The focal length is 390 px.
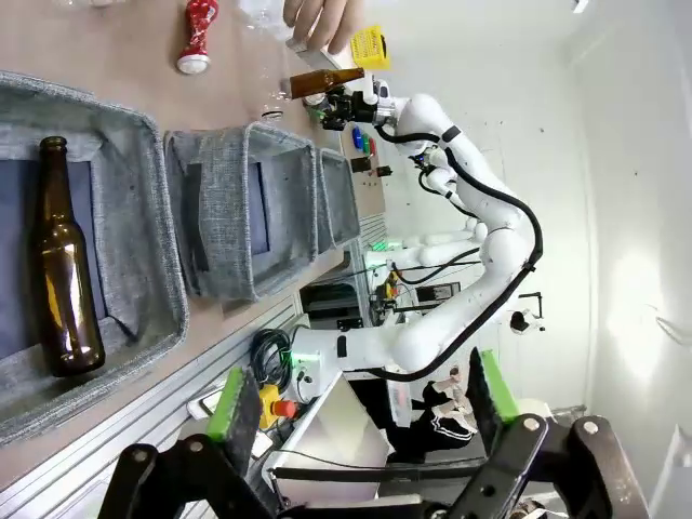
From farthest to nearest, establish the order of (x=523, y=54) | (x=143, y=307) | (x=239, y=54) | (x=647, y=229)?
(x=523, y=54) > (x=647, y=229) > (x=239, y=54) > (x=143, y=307)

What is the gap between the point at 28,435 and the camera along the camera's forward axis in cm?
16.8

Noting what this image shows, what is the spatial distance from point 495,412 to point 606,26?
3.054 metres

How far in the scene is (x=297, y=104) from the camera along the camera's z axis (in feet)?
3.066

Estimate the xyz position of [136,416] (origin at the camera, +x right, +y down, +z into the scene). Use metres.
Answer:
(-0.319, 0.231, 0.508)

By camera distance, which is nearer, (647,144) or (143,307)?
(143,307)

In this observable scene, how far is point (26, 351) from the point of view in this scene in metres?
0.237

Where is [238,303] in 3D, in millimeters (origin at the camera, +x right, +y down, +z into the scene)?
(-167, 59, 589)

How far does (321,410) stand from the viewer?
3.556ft

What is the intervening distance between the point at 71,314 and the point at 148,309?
0.367 feet

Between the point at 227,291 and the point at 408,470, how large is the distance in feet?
1.423

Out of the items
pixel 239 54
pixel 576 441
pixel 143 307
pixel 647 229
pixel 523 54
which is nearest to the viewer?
pixel 576 441

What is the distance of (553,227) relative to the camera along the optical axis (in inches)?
123.39

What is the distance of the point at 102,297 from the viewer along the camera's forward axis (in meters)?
0.330

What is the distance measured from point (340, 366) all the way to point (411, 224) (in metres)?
2.674

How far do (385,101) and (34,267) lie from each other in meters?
0.914

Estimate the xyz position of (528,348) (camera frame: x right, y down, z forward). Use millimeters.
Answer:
(1750, 803, 3448)

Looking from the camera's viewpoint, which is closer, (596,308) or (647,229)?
(647,229)

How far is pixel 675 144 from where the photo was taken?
1593mm

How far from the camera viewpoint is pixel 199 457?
9.0 cm

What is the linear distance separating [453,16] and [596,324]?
298.8 centimetres

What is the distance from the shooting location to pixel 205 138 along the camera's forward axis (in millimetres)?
431

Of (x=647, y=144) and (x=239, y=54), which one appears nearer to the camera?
(x=239, y=54)
